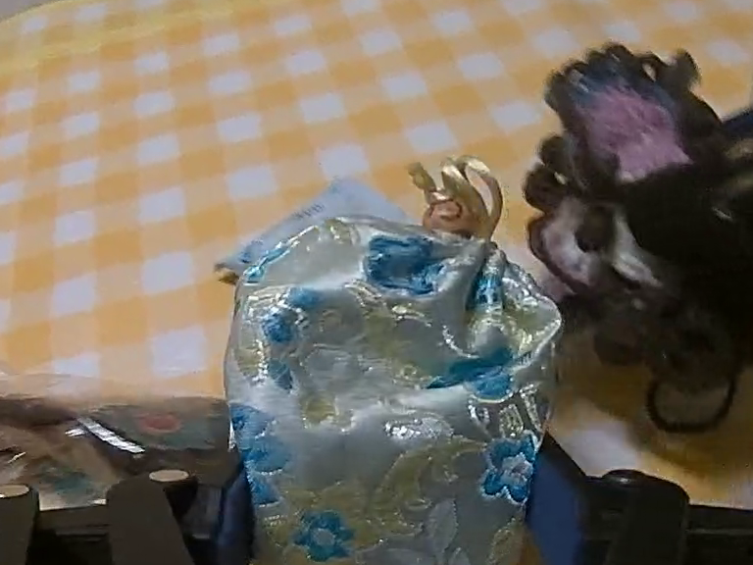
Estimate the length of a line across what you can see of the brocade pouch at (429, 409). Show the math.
True size ≈ 5.4 cm
Edges: (229, 409), (547, 409)
Size in pixels = 547 - 229 = 318 px
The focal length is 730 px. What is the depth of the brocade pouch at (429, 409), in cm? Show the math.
Distance = focal length * true size / size in pixels = 730 * 5.4 / 318 = 12.4 cm
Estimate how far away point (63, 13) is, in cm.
41.1
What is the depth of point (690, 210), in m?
0.138
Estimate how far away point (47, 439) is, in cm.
18.7
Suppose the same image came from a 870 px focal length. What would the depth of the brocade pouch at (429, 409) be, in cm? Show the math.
Distance = focal length * true size / size in pixels = 870 * 5.4 / 318 = 14.8 cm
